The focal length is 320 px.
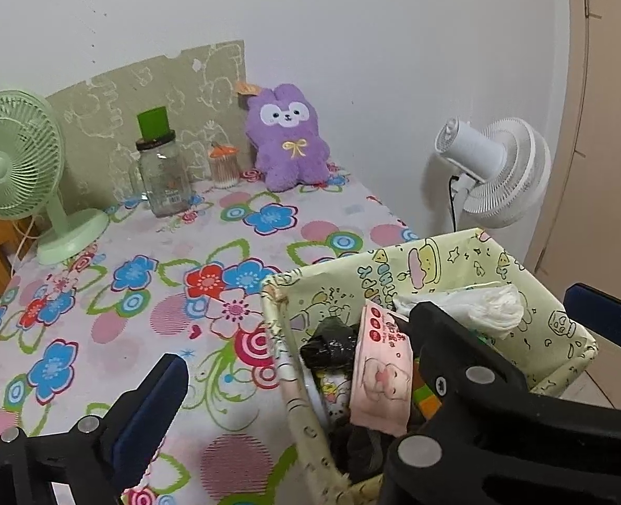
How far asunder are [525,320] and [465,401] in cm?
19.8

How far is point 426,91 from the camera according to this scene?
2.259 feet

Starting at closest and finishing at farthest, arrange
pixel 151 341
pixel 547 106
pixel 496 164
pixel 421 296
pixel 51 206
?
pixel 421 296
pixel 151 341
pixel 51 206
pixel 496 164
pixel 547 106

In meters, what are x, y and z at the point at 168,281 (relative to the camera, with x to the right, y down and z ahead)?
(-0.180, 0.036, 0.378)

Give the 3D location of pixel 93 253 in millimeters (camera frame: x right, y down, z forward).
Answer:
(-366, -2, 452)

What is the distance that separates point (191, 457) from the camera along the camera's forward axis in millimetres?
201

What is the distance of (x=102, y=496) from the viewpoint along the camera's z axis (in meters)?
0.04

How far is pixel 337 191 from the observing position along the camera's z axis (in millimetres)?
549

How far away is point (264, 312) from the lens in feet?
0.63

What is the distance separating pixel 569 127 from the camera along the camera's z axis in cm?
77.5

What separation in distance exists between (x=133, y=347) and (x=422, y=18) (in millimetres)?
842

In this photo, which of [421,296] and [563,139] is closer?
[421,296]

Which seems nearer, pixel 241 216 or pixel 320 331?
pixel 320 331

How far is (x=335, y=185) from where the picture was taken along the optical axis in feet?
1.88

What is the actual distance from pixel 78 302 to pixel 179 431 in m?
0.27

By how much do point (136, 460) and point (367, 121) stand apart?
74.9 cm

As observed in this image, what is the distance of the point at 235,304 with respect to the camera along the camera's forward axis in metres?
0.34

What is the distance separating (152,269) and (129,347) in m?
0.13

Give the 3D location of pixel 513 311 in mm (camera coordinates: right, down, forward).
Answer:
(145, 41, 194)

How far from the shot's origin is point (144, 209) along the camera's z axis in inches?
22.26

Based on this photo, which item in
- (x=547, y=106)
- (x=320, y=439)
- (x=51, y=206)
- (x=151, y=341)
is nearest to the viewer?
(x=320, y=439)

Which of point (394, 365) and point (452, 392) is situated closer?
point (452, 392)

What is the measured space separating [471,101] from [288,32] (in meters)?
0.52
